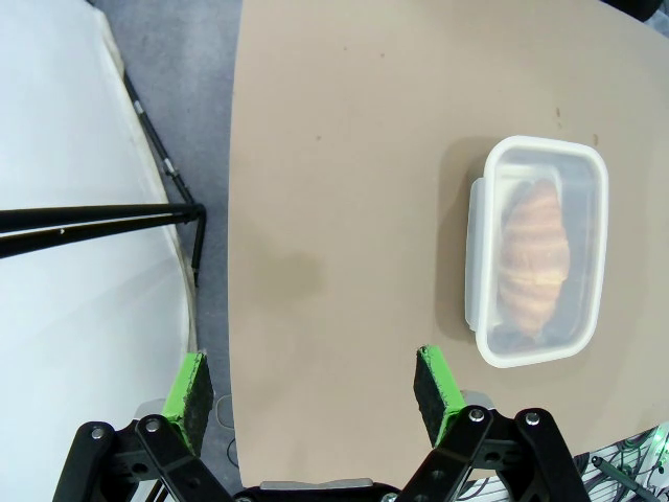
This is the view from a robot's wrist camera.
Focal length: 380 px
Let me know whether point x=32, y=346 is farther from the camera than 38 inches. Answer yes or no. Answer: no
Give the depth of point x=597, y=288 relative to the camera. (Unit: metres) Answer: 0.298
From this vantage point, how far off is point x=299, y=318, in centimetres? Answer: 34.2
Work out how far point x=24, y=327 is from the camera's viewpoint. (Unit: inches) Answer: 19.4
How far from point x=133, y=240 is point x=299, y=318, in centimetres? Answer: 73.0
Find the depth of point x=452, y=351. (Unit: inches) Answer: 13.9
